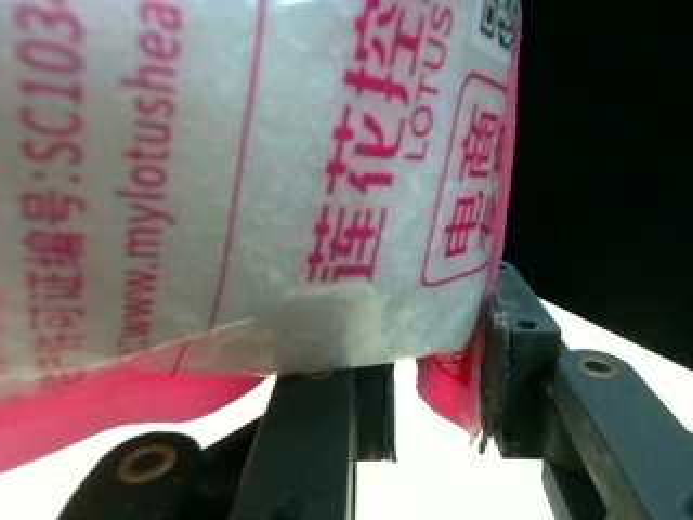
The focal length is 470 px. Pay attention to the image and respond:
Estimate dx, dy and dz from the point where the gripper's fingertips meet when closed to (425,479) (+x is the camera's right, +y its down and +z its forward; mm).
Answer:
(11, 79, 70)

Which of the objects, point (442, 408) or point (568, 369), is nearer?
point (568, 369)

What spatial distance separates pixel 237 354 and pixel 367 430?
0.026 m

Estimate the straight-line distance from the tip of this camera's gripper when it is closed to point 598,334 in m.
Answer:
0.243

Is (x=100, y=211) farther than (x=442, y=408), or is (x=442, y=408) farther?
(x=442, y=408)

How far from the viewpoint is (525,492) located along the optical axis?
0.182 meters

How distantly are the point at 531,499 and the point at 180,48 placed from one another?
0.198 metres

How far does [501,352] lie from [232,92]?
0.182 ft

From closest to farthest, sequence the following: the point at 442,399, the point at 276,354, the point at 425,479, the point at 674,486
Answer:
the point at 674,486 < the point at 276,354 < the point at 442,399 < the point at 425,479

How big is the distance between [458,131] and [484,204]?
1.4cm

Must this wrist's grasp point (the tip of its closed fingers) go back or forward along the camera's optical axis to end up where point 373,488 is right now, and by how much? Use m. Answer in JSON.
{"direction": "forward", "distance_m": 0.063}

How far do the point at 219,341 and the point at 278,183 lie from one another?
0.024m

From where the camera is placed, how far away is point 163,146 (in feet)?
0.164

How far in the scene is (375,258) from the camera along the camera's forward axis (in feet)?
0.213

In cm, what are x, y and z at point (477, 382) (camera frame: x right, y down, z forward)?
(2.4, 2.3, 8.5)

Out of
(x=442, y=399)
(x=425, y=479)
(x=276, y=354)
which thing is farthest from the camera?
(x=425, y=479)

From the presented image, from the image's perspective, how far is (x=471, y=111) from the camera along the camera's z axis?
0.202 feet

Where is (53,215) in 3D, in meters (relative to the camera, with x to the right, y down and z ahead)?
(-0.030, -0.005, 0.051)

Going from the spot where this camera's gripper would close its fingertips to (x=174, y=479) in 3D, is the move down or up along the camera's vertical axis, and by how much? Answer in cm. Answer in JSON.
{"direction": "down", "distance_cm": 1.8}

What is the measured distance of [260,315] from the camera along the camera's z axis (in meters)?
0.065

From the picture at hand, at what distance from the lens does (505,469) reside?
0.627 feet

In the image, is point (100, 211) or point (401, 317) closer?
point (100, 211)

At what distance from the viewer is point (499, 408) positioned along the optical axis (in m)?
0.077

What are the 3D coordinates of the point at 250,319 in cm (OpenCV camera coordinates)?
(-1.3, 0.8, 6.5)

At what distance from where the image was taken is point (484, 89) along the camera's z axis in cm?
6.2

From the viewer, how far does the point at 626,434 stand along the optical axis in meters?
0.055
